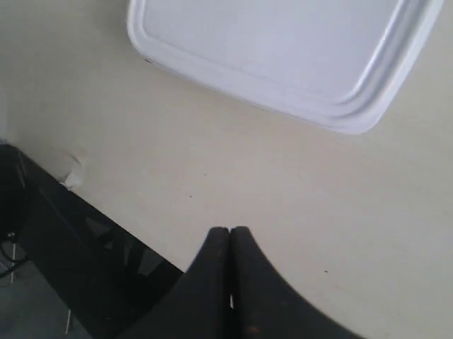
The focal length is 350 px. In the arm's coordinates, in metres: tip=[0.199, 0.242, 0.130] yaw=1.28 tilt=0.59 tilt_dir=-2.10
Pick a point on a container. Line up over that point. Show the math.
Container: pixel (283, 49)
Going straight down, the gripper lands at: (344, 165)
Gap right in the picture ≈ -0.029 m
Gap up in the picture ≈ 0.075 m
Picture right, in the arm's axes = (cos(yaw), sin(yaw)) = (cos(1.28), sin(1.28)) = (0.287, 0.958)
Picture up, in the arm's axes = (-sin(yaw), cos(yaw)) = (-0.958, 0.287)
Move = gap right × picture right + gap up × picture up = -0.029 × (0.287, 0.958) + 0.075 × (-0.958, 0.287) = (-0.080, -0.006) m
Target = tip + move = (0.199, 0.242) + (-0.080, -0.006) = (0.119, 0.236) m
Length of the move = √((-0.080)² + (-0.006)²) = 0.080 m
Lined up before moving (within 0.02 m)? 0.080 ≥ 0.02, so no
